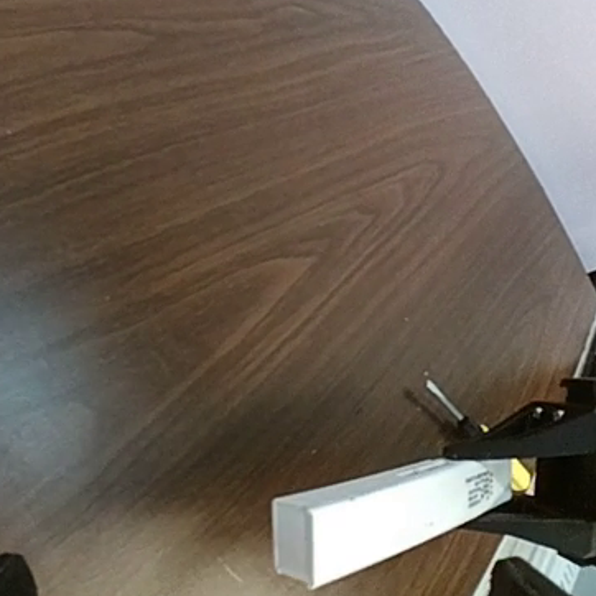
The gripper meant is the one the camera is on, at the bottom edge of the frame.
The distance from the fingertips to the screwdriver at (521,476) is 23 cm.
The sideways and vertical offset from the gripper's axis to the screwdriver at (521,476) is 14 cm right and 11 cm down.
